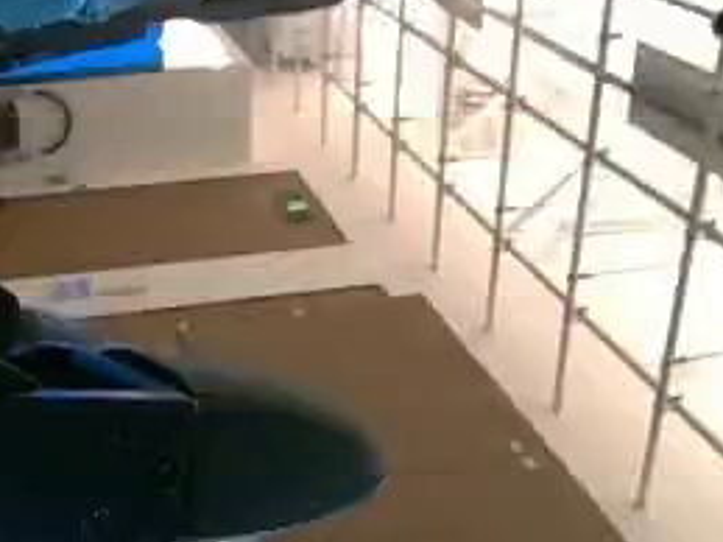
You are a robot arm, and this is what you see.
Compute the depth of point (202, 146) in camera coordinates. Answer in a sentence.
The camera is 4.5 metres from point (202, 146).
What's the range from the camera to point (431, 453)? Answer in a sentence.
It's roughly 2.9 metres from the lens.
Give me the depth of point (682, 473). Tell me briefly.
About 3.0 metres from the camera.
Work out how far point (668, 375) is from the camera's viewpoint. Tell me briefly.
About 3.1 metres.
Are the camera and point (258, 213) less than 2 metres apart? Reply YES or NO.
NO.
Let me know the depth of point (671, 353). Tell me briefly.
Estimated at 3.1 metres.
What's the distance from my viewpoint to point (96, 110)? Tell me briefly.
Depth: 4.3 metres.
